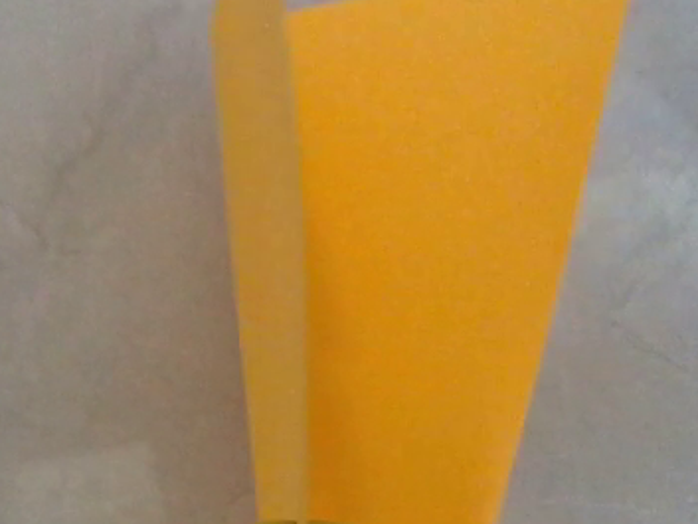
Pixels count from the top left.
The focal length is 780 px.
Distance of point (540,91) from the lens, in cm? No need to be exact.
20 cm

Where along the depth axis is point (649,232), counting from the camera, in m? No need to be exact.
0.20 m

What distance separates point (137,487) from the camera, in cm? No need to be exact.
15 cm

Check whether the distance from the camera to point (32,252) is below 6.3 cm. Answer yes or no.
No

